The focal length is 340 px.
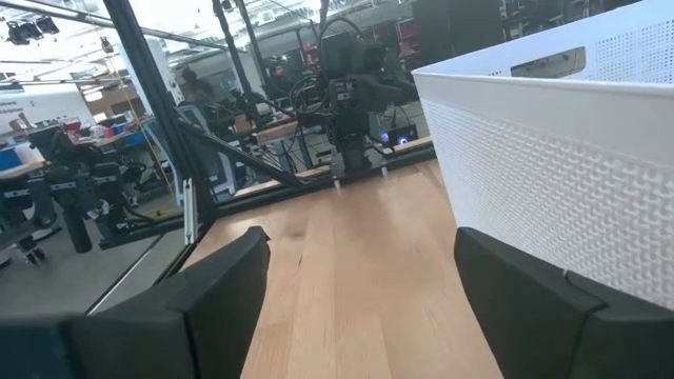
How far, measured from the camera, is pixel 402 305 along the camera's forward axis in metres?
0.354

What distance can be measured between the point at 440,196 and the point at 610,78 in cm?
26.8

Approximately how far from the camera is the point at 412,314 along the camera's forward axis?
33.9 centimetres

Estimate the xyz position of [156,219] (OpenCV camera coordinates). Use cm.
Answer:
(-44.8, 7.5, 85.1)

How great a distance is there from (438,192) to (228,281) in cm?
54.8

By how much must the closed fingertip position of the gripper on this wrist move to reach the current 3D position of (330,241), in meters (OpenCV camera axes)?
(-0.020, 0.062, 0.422)

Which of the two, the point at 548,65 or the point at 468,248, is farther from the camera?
the point at 548,65

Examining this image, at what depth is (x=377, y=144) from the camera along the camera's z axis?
0.756 m

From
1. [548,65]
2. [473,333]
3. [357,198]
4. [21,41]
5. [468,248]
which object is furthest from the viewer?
[21,41]

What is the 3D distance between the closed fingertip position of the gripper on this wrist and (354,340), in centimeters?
25.3

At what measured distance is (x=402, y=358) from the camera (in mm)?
293

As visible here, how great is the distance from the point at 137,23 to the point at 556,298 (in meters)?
0.822

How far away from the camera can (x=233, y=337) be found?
7.5cm

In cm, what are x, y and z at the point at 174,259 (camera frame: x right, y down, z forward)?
(-30.3, 13.1, 63.9)

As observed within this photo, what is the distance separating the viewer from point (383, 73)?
1.945 feet

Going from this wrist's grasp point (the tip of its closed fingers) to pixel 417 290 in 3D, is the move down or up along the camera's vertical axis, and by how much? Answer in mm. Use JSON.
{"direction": "down", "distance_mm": 90}

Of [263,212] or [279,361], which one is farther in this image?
[263,212]

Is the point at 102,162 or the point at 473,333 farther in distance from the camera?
the point at 102,162

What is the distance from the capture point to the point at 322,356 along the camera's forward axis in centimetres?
32.0

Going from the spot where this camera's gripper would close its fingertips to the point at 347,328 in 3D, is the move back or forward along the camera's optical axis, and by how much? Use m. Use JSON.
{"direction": "forward", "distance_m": 0.237}

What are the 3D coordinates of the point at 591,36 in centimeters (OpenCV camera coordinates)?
(27.3, -16.4, 36.3)

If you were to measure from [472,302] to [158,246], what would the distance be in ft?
2.485

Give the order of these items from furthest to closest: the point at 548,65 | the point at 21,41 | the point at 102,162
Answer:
the point at 21,41
the point at 102,162
the point at 548,65

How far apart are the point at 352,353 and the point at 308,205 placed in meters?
0.405

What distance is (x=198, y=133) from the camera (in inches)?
28.47

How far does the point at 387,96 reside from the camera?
57.5 cm
